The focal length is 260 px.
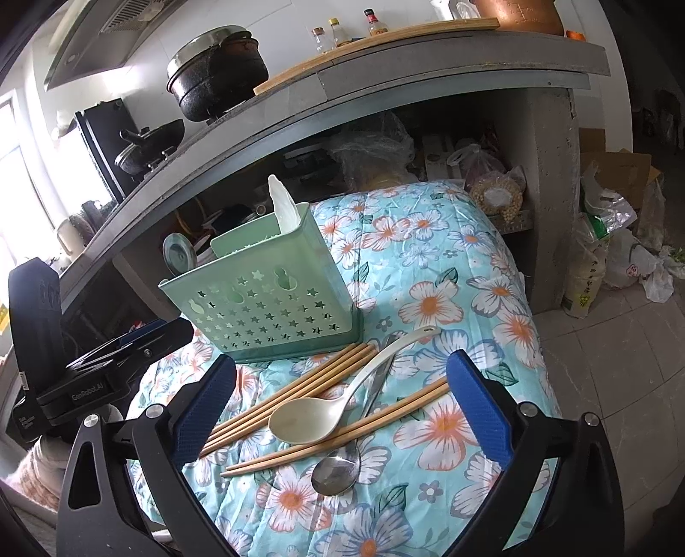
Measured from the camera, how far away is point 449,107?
28.29 inches

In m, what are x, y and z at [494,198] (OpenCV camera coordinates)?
(0.344, -0.189, 0.491)

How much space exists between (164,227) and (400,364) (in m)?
1.194

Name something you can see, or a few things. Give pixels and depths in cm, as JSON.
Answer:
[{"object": "white spoon", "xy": [316, 416], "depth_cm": 22.0}, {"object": "metal spoon", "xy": [338, 471], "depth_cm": 17.3}]

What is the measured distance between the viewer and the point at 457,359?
10.2 cm

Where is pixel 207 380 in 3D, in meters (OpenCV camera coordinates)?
(-0.052, 0.038, 0.089)

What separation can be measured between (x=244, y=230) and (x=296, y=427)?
0.673ft

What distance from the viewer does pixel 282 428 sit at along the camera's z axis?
20.1 centimetres

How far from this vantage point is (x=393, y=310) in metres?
0.281

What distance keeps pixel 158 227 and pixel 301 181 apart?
2.280 ft

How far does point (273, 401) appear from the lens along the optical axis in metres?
0.248

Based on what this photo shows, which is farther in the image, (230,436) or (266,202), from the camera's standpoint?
(266,202)

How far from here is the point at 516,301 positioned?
9.06 inches

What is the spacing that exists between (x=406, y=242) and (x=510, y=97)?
474 millimetres

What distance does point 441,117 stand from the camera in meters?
0.746

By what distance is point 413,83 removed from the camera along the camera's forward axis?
1.123 feet

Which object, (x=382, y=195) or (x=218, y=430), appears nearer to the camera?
(x=218, y=430)

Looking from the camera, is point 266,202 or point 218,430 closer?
point 218,430
